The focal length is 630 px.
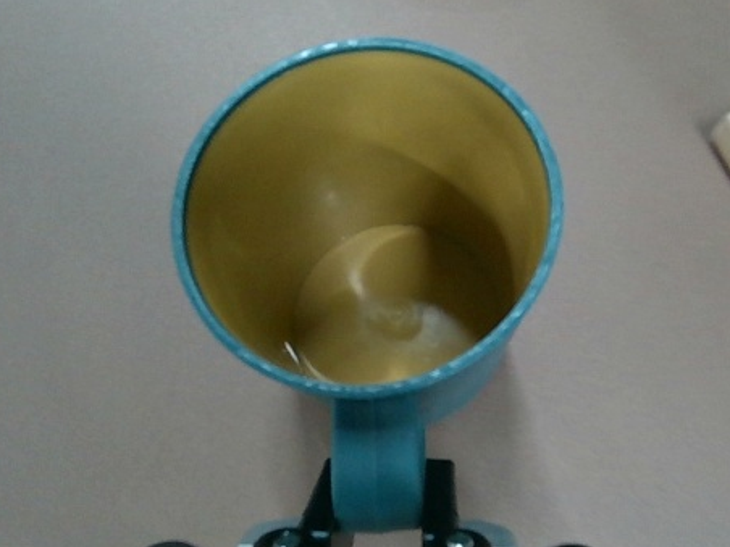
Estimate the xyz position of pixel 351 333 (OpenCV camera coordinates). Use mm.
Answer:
(-4, 21, 219)

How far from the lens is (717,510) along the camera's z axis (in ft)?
0.649

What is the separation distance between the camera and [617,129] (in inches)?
9.84

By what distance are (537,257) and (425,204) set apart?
0.076 m

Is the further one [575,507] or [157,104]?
[157,104]

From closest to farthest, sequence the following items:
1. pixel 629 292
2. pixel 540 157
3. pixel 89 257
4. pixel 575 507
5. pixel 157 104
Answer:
1. pixel 540 157
2. pixel 575 507
3. pixel 629 292
4. pixel 89 257
5. pixel 157 104

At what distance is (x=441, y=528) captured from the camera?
12.5 centimetres

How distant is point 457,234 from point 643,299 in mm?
77

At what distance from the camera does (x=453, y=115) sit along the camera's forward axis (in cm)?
15.1

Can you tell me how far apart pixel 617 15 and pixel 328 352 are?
19.7 centimetres

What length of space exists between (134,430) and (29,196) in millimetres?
107

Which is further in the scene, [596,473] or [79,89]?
[79,89]

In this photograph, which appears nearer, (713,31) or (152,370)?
(152,370)

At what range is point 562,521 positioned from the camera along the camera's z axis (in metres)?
0.201

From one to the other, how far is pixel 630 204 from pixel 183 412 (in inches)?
7.28

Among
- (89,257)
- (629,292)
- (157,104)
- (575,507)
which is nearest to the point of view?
(575,507)

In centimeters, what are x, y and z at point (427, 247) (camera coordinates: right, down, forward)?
(2.2, -0.9, 22.2)

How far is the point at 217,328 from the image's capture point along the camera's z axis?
123 mm

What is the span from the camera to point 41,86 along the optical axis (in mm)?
280

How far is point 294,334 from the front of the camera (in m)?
0.219

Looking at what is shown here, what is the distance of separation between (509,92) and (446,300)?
10.1 cm

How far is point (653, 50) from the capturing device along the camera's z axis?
10.32 inches

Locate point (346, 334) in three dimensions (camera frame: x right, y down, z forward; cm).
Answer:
(-0.6, 2.1, 21.9)
